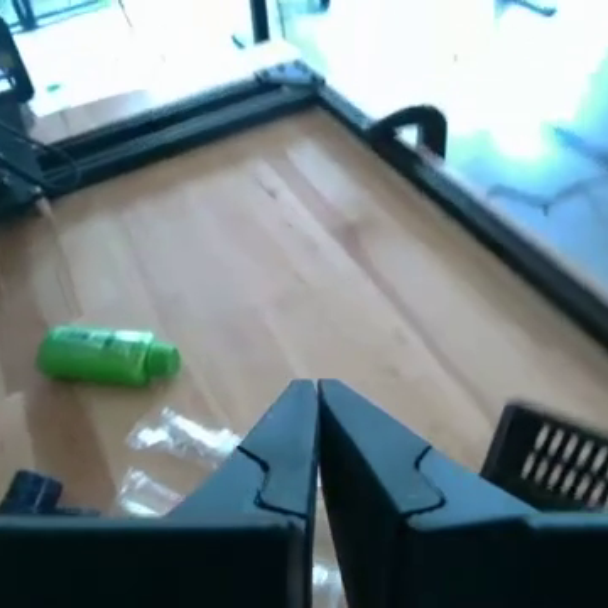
Input: What's the actual width across the green bottle at pixel (85, 353) in centimeters?
Output: 3.7
Input: Looking at this picture, how long is the green bottle at pixel (85, 353) in centimeters?
Output: 10.0
Input: Find the depth of the green bottle at pixel (85, 353). [centimeters]
Output: 37.6
